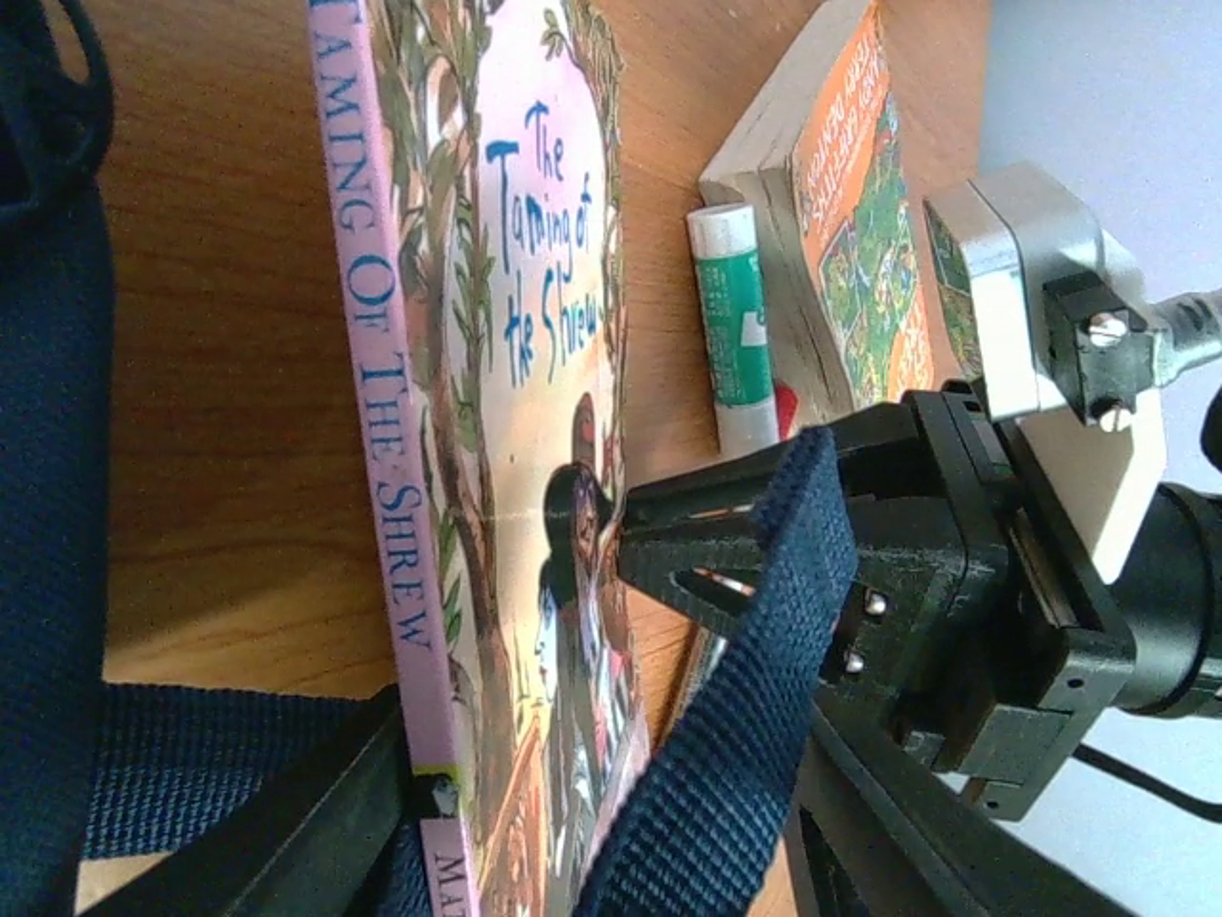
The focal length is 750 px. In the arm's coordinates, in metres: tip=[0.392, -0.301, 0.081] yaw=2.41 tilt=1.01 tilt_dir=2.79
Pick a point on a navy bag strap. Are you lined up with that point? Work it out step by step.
Navy bag strap: at (764, 652)
Going straight down, the gripper lands at: (526, 705)
Error right in the image ~ 0.000 m
Error up in the image ~ 0.015 m
Image right, in the arm's axes = (cos(yaw), sin(yaw)) = (cos(2.41), sin(2.41)) = (-0.744, 0.668)
Image up, in the arm's axes = (-sin(yaw), cos(yaw)) = (-0.668, -0.744)
Move = error right * image right + error up * image up = 0.000 * (-0.744, 0.668) + 0.015 * (-0.668, -0.744) = (-0.010, -0.011) m
Target = tip + move = (0.392, -0.301) + (-0.010, -0.011) = (0.382, -0.312) m
Distance to move = sqrt((-0.010)**2 + (-0.011)**2) = 0.015 m
Lined up (within 0.02 m)? 0.015 < 0.02, so yes
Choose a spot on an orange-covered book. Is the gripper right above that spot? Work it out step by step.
Orange-covered book: at (860, 211)
Going straight down, the gripper lands at: (526, 705)
Error right in the image ~ 0.222 m
Error up in the image ~ 0.107 m
Image right, in the arm's axes = (cos(yaw), sin(yaw)) = (cos(2.41), sin(2.41)) = (-0.744, 0.668)
Image up, in the arm's axes = (-sin(yaw), cos(yaw)) = (-0.668, -0.744)
Move = error right * image right + error up * image up = 0.222 * (-0.744, 0.668) + 0.107 * (-0.668, -0.744) = (-0.237, 0.069) m
Target = tip + move = (0.392, -0.301) + (-0.237, 0.069) = (0.155, -0.232) m
Distance to move = sqrt((-0.237)**2 + 0.069**2) = 0.247 m
Lined up (within 0.02 m)? 0.247 >= 0.02, so no
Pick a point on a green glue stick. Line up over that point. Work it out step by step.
Green glue stick: at (736, 316)
Going straight down, the gripper lands at: (526, 705)
Error right in the image ~ 0.139 m
Error up in the image ~ 0.063 m
Image right, in the arm's axes = (cos(yaw), sin(yaw)) = (cos(2.41), sin(2.41)) = (-0.744, 0.668)
Image up, in the arm's axes = (-sin(yaw), cos(yaw)) = (-0.668, -0.744)
Move = error right * image right + error up * image up = 0.139 * (-0.744, 0.668) + 0.063 * (-0.668, -0.744) = (-0.146, 0.046) m
Target = tip + move = (0.392, -0.301) + (-0.146, 0.046) = (0.246, -0.255) m
Distance to move = sqrt((-0.146)**2 + 0.046**2) = 0.153 m
Lined up before the move (within 0.02 m)? 0.153 >= 0.02, so no
